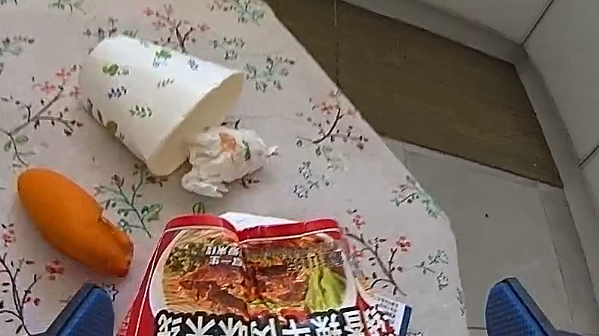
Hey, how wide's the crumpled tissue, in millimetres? 33mm
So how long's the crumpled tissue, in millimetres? 53mm
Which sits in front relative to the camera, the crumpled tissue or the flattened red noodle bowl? the flattened red noodle bowl
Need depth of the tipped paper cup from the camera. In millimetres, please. 239mm
